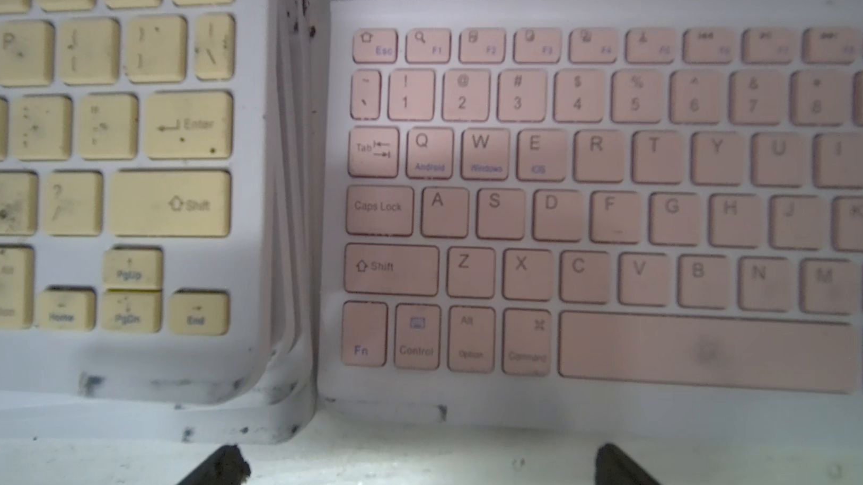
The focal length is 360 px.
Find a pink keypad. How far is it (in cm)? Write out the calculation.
Position in the image: (626, 211)
Edge pixels: (627, 24), (627, 380)
Span in pixels = 380 - 24 = 356 px
Physical span ≈ 10.5 cm
Depth = focal length * physical span / span in pixels = 360 * 10.5 / 356 = 10.6 cm
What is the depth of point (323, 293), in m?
0.117
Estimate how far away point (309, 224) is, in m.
0.117
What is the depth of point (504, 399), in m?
0.114
